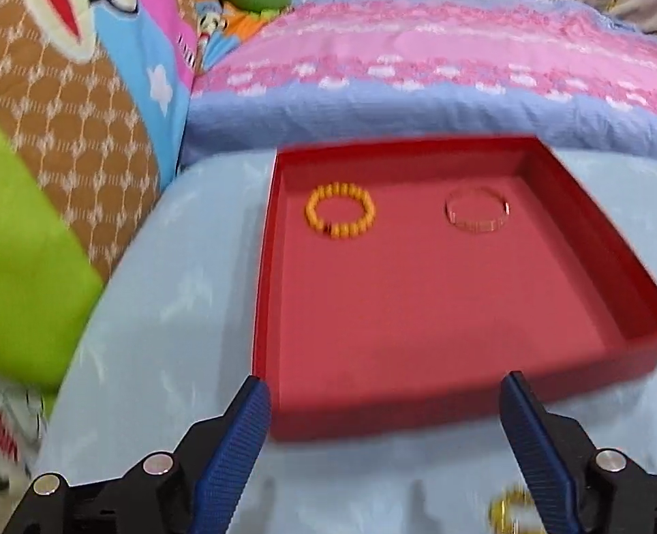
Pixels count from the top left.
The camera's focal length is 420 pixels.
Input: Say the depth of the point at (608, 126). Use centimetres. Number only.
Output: 41.7
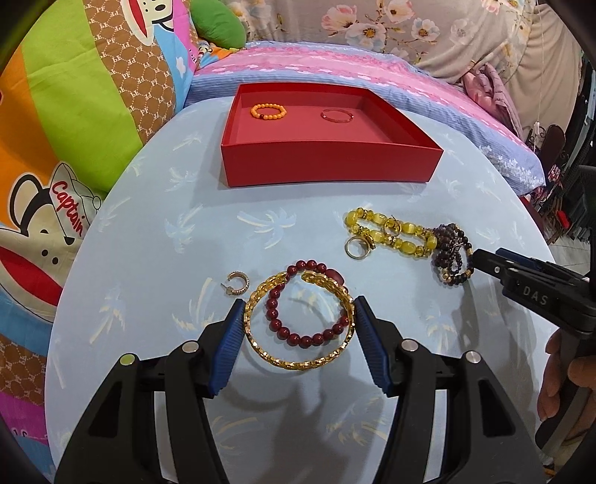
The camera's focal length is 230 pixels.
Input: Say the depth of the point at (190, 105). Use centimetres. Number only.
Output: 38.4
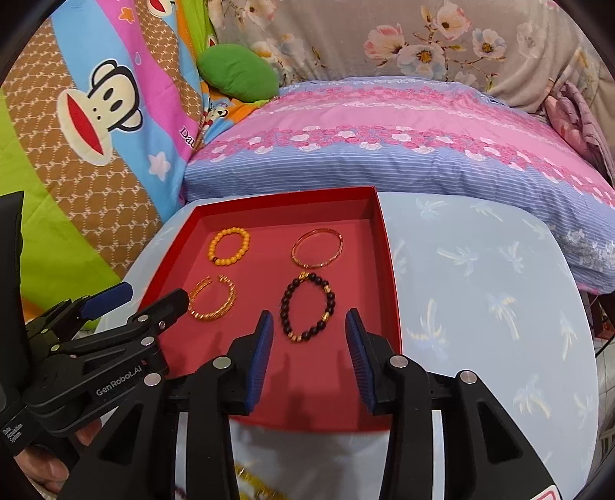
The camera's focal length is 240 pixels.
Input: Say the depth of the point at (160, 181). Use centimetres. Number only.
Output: 37.7
